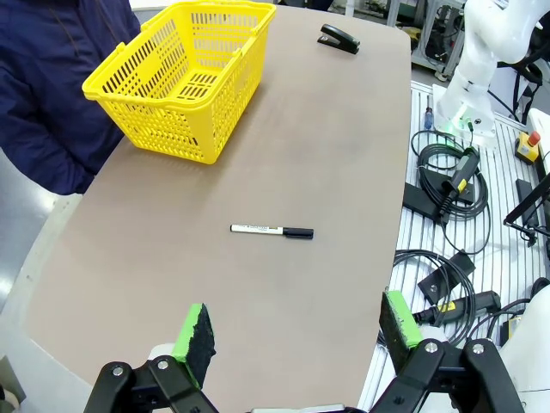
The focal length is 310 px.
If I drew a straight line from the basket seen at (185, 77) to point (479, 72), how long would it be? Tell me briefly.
Estimated: 78.3 cm.

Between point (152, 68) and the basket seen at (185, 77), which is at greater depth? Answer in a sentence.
The basket seen at (185, 77) sits farther back.

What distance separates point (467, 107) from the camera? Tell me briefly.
About 74.9 cm.

